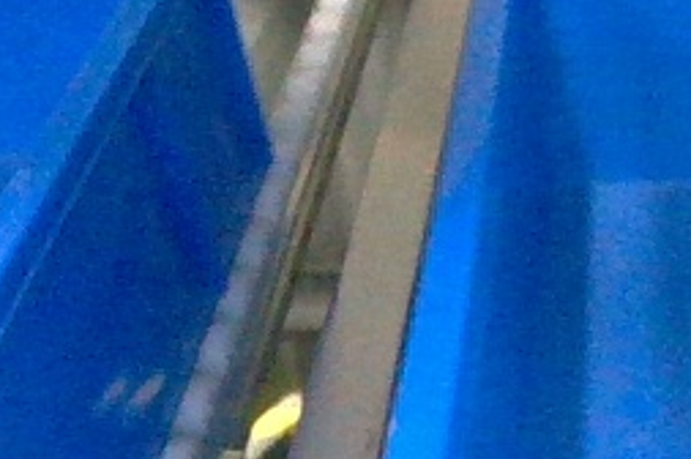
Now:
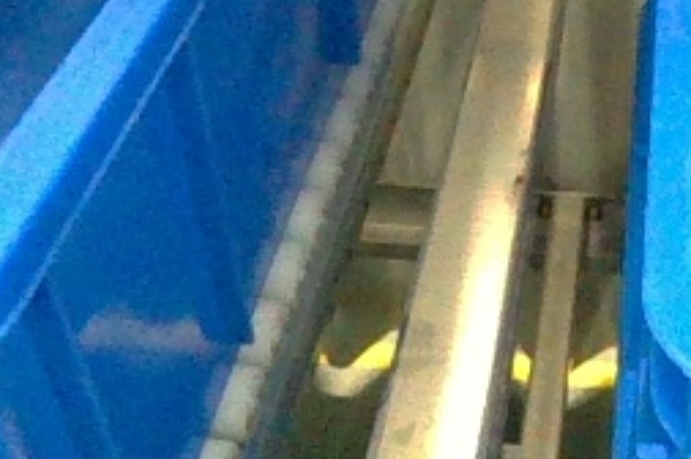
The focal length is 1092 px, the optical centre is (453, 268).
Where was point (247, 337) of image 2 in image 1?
out of view
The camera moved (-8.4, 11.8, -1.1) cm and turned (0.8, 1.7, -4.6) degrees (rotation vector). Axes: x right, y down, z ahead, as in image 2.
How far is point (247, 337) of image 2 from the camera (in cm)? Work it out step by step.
Same point in image 1: out of view, so can't triangulate
Depth: about 43.0 cm
